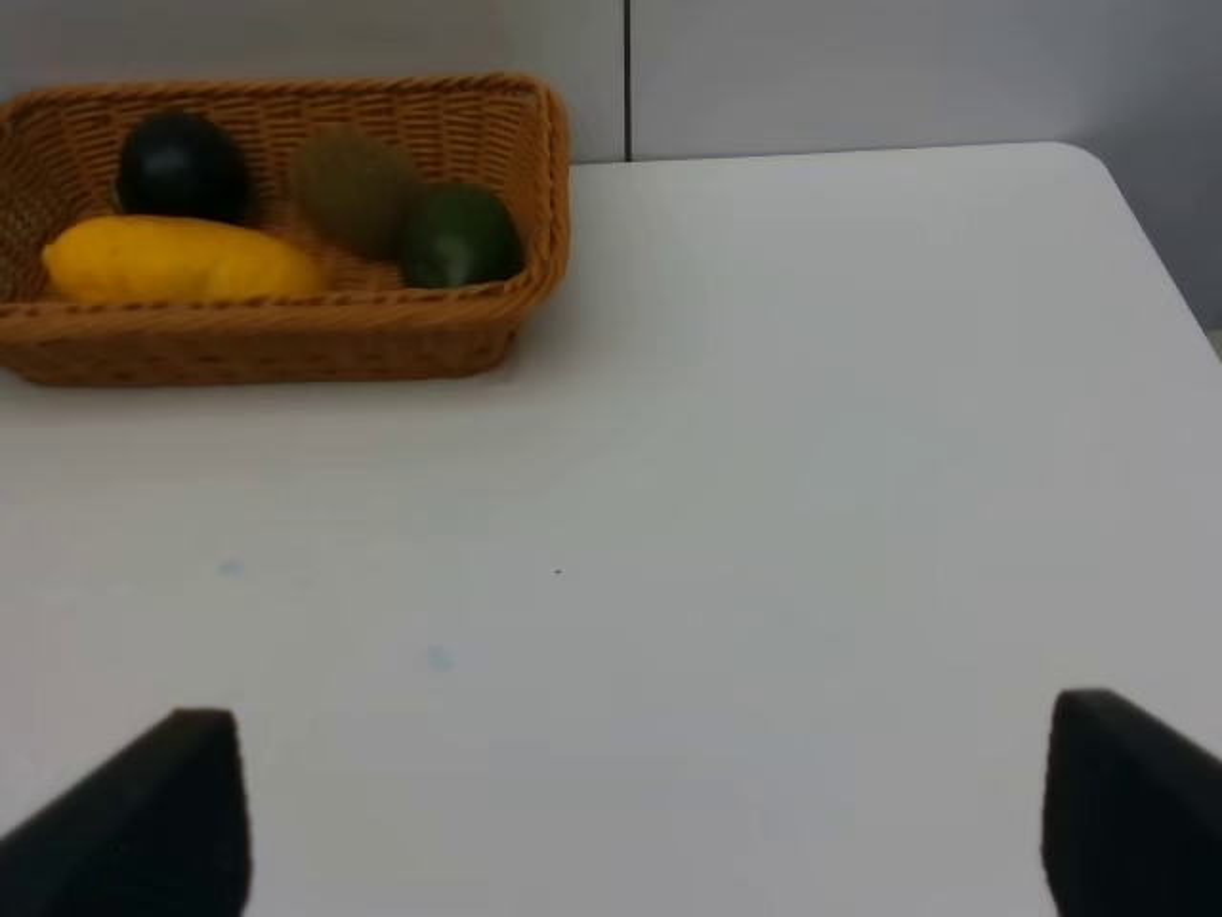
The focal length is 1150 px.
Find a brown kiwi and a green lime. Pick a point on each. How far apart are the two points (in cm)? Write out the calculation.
Brown kiwi: pixel (354, 182), depth ≈ 54.8 cm
Green lime: pixel (461, 234), depth ≈ 49.8 cm
Offset in the image plane ≈ 6.6 cm
Depth offset = 54.8 − 49.8 = 5.0 cm
Distance = √(offset in the image plane² + depth offset²) = √(6.6² + 5.0²) = 8.3 cm
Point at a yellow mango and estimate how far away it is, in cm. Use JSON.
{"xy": [174, 260], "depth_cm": 48.8}
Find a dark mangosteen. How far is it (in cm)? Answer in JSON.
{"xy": [182, 167], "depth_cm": 54.8}
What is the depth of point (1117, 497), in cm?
45.4
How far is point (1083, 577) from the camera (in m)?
0.43
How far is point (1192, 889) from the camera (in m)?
0.09
